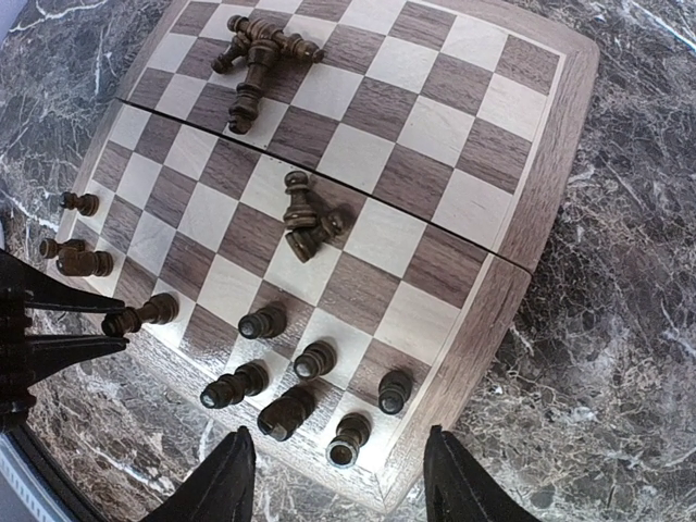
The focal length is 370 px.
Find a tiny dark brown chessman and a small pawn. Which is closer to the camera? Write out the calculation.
Tiny dark brown chessman: pixel (85, 203), depth ~ 20.5 cm
Small pawn: pixel (228, 390), depth ~ 14.8 cm
Comparison: 14.8 < 20.5
Answer: small pawn
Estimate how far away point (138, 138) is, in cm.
20.9
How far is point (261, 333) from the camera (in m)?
0.16
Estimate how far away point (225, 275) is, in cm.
18.8
